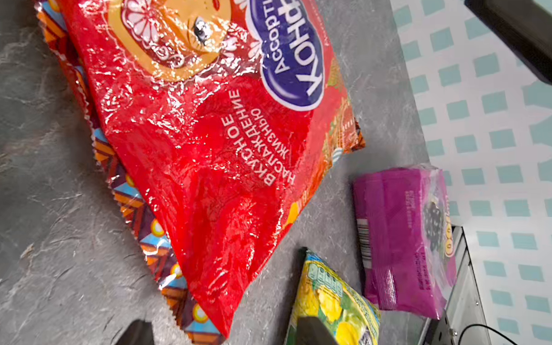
Prompt: How far off is the point at (218,9) from whoever took this picture?
(A) 6 inches
(B) 4 inches
Response: A

Prompt: What's the length of the vector from the point at (22,50) to the point at (20,107)?
(A) 2 inches
(B) 1 inch
Response: B

Prompt: What depth does the camera see the point at (368,180) at?
(A) 3 inches
(B) 4 inches
(C) 8 inches
(D) 13 inches
Response: D

Prompt: What is the depth value of the point at (174,263)?
(A) 3 inches
(B) 6 inches
Response: B

Prompt: Is the point at (246,328) more remote from the camera than the point at (517,269)?
(A) Yes
(B) No
Response: B

